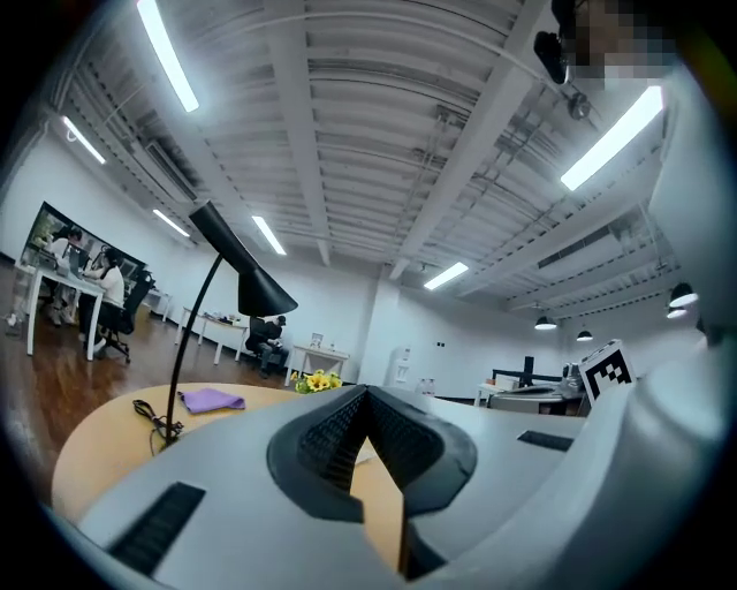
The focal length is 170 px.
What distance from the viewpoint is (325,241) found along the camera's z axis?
3.172 meters

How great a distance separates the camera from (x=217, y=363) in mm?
2334

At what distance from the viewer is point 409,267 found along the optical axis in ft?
13.404

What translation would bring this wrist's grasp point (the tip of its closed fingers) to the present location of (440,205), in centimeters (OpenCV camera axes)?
(77.7, -101.4, 157.3)

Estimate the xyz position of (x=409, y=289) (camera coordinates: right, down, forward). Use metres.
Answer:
(1.018, -0.120, 4.175)

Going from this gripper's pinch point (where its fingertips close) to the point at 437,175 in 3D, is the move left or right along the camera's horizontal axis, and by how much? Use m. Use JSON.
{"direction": "right", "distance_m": 0.769}

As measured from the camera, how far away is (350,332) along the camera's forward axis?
383.6cm

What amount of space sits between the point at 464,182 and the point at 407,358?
10.497ft

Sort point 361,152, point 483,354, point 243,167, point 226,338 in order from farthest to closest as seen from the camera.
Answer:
1. point 483,354
2. point 226,338
3. point 243,167
4. point 361,152

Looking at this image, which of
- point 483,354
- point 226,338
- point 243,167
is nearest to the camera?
point 243,167

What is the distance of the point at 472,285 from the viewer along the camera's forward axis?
11.817ft

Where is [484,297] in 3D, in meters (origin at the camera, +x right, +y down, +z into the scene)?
(3.281, 0.089, 4.382)

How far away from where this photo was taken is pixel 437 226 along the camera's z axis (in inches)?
96.59

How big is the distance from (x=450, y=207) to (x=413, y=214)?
53.0 centimetres

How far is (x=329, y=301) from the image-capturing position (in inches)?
154.80

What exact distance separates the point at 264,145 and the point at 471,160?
2265 millimetres

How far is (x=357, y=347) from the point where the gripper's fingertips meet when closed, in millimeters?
3843

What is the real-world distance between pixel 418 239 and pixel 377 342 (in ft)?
7.534

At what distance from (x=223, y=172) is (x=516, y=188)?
157.62 inches

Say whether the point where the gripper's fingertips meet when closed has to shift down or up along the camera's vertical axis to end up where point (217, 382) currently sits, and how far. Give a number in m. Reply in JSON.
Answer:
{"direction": "down", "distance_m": 1.132}

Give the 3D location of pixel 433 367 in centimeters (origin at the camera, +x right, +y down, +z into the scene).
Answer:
(155.8, 170.9, 380.7)

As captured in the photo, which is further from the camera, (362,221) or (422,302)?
(422,302)

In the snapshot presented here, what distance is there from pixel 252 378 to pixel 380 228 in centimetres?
329.6

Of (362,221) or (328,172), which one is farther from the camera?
(362,221)

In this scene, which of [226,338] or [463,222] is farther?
[226,338]

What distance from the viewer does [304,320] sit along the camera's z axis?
3.763 m

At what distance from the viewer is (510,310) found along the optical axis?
13.832 feet
